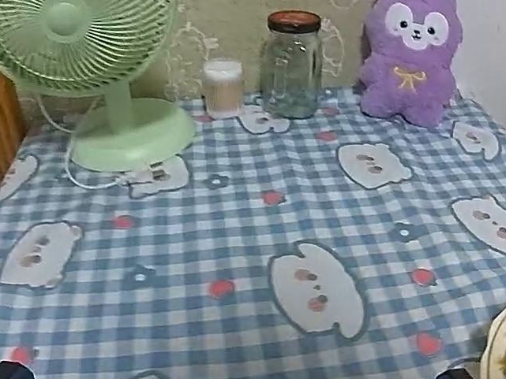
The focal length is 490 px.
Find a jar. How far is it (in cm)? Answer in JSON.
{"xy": [292, 65], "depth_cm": 60.3}
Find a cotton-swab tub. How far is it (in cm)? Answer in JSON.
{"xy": [223, 87], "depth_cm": 63.6}
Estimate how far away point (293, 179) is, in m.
0.548
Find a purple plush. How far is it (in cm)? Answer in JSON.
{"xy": [410, 50], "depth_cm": 59.3}
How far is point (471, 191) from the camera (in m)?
0.518
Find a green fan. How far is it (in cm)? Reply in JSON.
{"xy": [79, 26], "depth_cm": 41.8}
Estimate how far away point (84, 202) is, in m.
0.532
